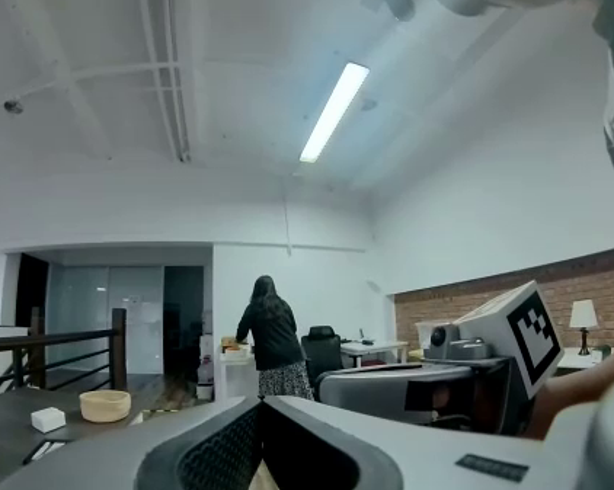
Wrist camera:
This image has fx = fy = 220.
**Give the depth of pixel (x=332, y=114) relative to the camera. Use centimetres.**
196.1 cm

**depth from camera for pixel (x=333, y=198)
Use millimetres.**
3639 mm

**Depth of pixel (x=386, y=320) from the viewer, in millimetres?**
3263 mm

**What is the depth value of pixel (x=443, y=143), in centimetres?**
258.8 cm

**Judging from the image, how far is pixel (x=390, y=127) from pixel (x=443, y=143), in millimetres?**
673 mm

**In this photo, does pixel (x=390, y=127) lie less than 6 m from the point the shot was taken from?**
Yep

